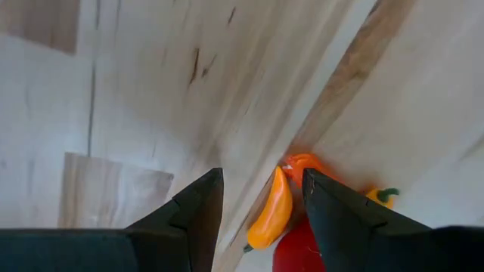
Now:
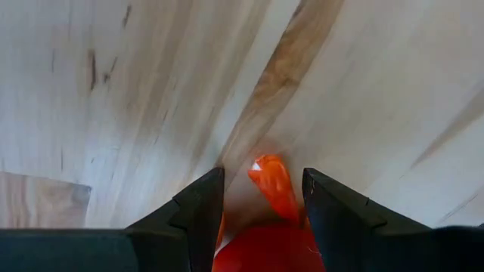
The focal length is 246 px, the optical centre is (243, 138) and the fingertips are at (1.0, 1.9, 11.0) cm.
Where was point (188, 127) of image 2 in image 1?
[266, 118]
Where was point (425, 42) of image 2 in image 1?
out of view
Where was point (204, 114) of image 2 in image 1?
[282, 105]
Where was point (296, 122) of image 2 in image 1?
[359, 114]
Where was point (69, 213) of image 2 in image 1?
[151, 199]
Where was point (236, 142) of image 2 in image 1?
[305, 133]
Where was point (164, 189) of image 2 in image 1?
[236, 178]
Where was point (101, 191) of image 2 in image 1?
[181, 179]
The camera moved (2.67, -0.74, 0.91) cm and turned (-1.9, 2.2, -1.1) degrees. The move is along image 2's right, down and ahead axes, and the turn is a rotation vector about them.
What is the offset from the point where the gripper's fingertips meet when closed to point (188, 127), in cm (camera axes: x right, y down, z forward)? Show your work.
In image 1: (266, 118)
Lens distortion: small
With the camera's turn undone = (266, 118) rotated by (1.9, -2.2, 1.1) degrees = (257, 110)
Shift in x = 257 − 188 = 69 px
Pixels from centre = 257 − 243 = 14 px
Depth = (focal length × move right − pixels from centre × move ahead) ÷ shift = (246 × 2.67 − 14 × 0.91) ÷ 69 = (656.82 − 12.74) ÷ 69 = 644.08 ÷ 69 = 9.3 cm
Right of the camera = (x − centre x) × depth ÷ focal length = (188 − 243) × 9.3 ÷ 246 = -2.1 cm
Down from the camera = (y − centre y) × depth ÷ focal length = (127 − 138) × 9.3 ÷ 246 = -0.4 cm
Offset = (right, down, depth) − fingertips = (-2.1, -0.4, 9.3) − (1.0, 1.9, 11.0) = (-3.1, -2.3, -1.7) cm
Is that point where the fingertips would close? no
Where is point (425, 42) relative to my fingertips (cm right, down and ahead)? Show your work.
In image 1: out of view, so can't triangulate
Depth by eye ≈ 9.2 cm
Right of the camera = (x − centre x) × depth ÷ focal length = (425 − 243) × 9.2 ÷ 246 = 6.8 cm
Down from the camera = (y − centre y) × depth ÷ focal length = (42 − 138) × 9.2 ÷ 246 = -3.6 cm
Offset = (right, down, depth) − fingertips = (6.8, -3.6, 9.2) − (1.0, 1.9, 11.0) = (5.8, -5.5, -1.8) cm
Is that point where the fingertips would close? no
